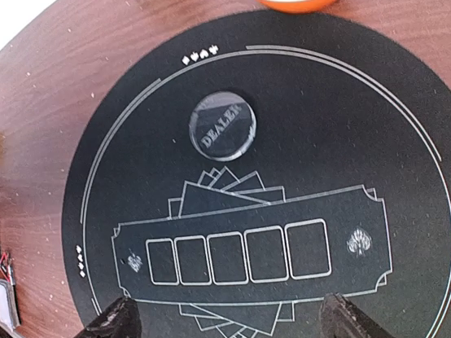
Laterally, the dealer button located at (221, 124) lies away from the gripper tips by 0.5 cm to the left.
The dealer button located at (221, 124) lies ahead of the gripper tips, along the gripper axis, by 17.5 cm.
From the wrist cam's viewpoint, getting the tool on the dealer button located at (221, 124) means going up.
